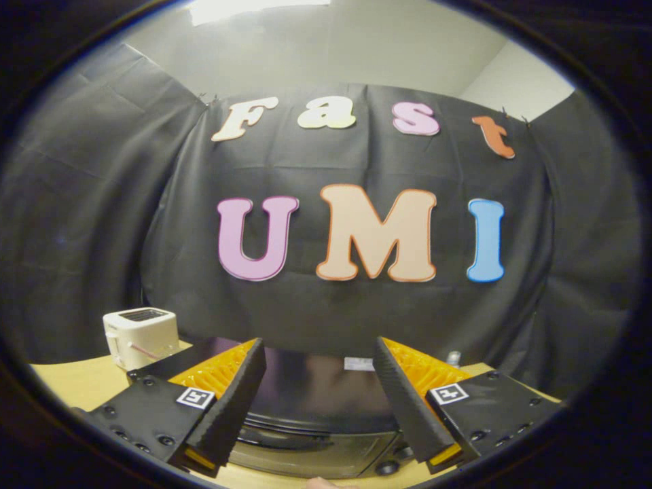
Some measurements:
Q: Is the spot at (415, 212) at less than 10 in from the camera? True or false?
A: False
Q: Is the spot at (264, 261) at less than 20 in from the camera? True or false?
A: False
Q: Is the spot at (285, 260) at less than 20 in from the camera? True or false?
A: False
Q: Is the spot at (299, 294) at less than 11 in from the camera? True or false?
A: False
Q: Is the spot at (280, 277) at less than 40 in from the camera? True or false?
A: True
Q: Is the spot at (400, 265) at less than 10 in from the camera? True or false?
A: False
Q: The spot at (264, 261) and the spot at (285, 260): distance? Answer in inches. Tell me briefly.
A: Just about 2.6 in.
